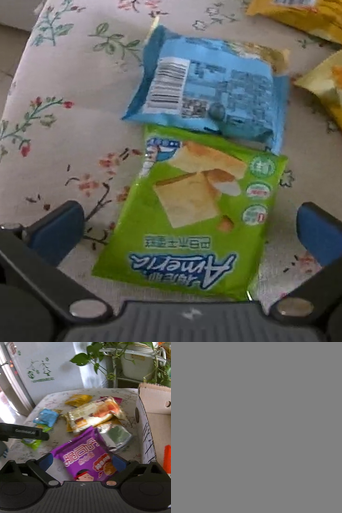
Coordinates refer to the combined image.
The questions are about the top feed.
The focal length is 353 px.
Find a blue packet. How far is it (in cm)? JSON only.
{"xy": [210, 89], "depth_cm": 16.5}
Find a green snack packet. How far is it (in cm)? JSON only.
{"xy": [196, 211], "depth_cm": 14.1}
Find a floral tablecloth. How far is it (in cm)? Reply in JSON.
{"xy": [82, 32], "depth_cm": 21.0}
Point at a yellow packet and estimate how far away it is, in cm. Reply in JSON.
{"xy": [309, 9], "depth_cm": 21.3}
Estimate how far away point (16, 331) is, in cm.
5.0
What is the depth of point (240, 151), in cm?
15.6
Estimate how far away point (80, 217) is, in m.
0.129
